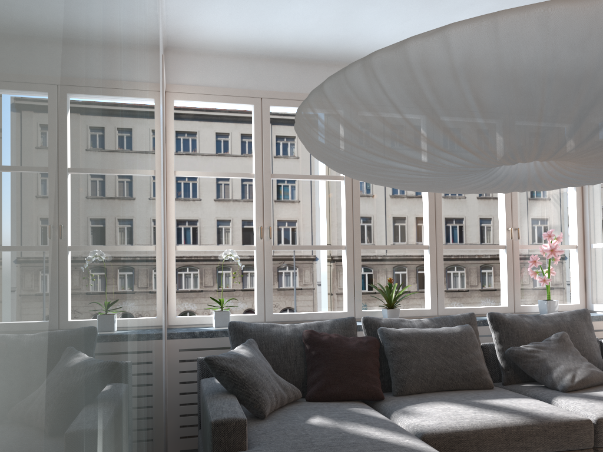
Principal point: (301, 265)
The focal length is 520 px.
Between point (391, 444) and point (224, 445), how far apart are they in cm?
69

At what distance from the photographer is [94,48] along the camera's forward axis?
526 mm

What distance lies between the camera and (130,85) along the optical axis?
0.94 m

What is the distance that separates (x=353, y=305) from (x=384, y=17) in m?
1.99

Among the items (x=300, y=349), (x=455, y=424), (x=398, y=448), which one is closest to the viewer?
(x=398, y=448)

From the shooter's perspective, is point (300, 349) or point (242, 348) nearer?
point (242, 348)

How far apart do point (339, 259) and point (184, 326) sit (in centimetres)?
5151

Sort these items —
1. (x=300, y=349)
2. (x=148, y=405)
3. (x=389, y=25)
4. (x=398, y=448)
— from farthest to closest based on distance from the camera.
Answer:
(x=389, y=25) → (x=300, y=349) → (x=398, y=448) → (x=148, y=405)

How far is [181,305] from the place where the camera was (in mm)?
59352

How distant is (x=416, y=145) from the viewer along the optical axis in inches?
53.4

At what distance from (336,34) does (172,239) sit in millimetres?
1799

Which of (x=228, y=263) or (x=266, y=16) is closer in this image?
(x=266, y=16)

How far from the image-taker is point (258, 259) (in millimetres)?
3788

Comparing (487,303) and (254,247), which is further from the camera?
(487,303)

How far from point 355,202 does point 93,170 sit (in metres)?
3.54

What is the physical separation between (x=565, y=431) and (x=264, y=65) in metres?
3.07

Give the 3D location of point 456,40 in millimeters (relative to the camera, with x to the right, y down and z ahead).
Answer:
(310, -451, 1043)

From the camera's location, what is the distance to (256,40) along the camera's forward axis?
3.60 m

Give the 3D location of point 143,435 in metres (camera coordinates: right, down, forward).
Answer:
(-0.36, 0.39, 1.18)

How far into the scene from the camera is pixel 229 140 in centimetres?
5933

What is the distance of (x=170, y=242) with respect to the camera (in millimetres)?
3649

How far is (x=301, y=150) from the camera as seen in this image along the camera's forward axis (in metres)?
58.2

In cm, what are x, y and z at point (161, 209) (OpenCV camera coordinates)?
(-72, -29, 267)
